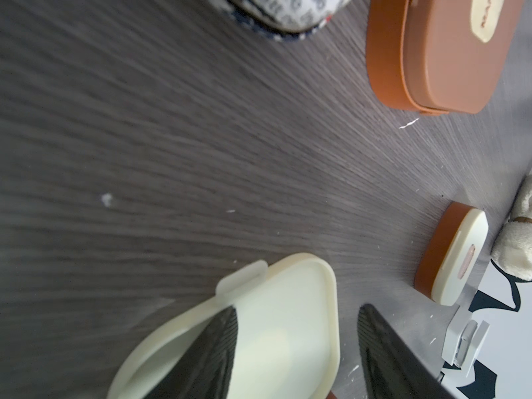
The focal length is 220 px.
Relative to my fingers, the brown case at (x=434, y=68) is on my right.
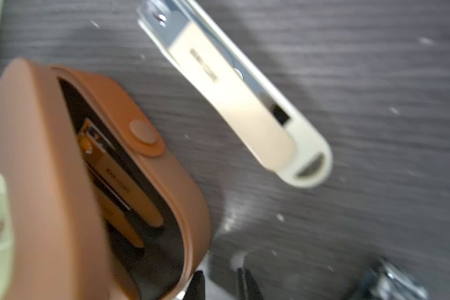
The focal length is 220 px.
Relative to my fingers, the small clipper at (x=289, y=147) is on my right.
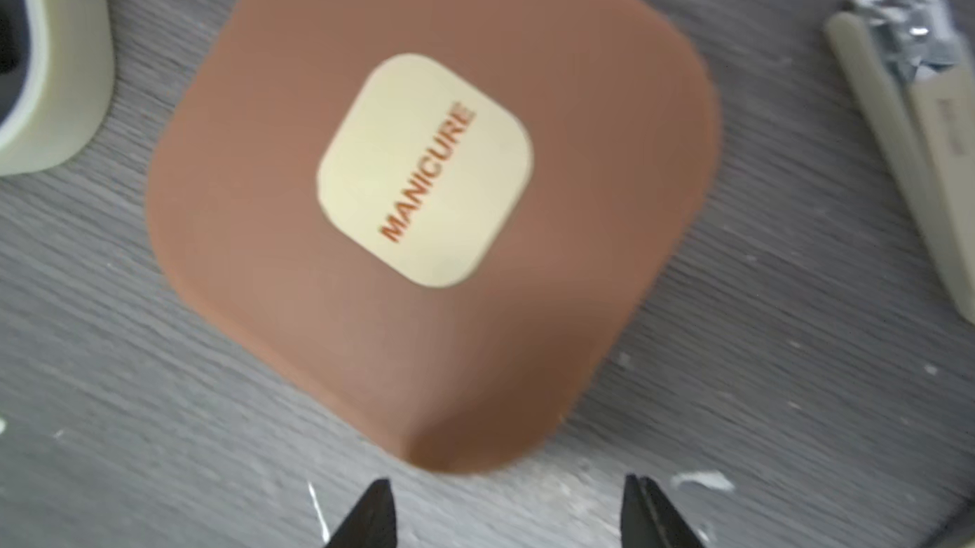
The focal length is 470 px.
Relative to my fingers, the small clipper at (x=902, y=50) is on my right.
